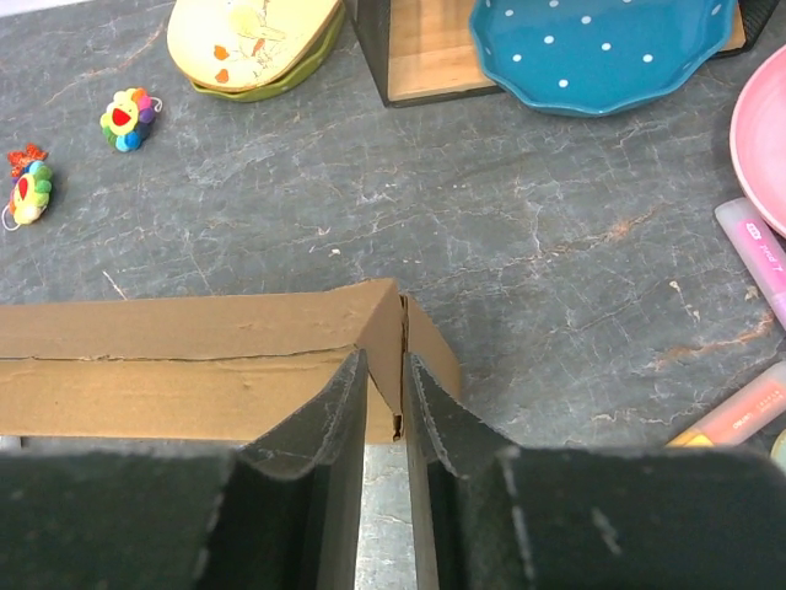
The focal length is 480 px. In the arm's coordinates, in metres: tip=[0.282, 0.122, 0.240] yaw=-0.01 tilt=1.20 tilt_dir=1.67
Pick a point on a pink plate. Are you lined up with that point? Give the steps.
Pink plate: at (757, 140)
Going straight down, the gripper lands at: (470, 416)
Offset right in the picture ≈ 0.215 m
Offset up in the picture ≈ 0.180 m
Picture right, in the arm's axes = (cos(yaw), sin(yaw)) = (cos(-0.01), sin(-0.01)) = (1.000, -0.010)
Picture up, in the arm's axes = (-sin(yaw), cos(yaw)) = (0.010, 1.000)
Move = offset right · picture right + offset up · picture up = 0.215 · (1.000, -0.010) + 0.180 · (0.010, 1.000) = (0.217, 0.178) m
Goal = tip + move = (0.282, 0.122) + (0.217, 0.178) = (0.499, 0.300) m
Length of the move = √(0.217² + 0.178²) = 0.281 m
Lined up (within 0.02 m)? 0.281 ≥ 0.02, so no
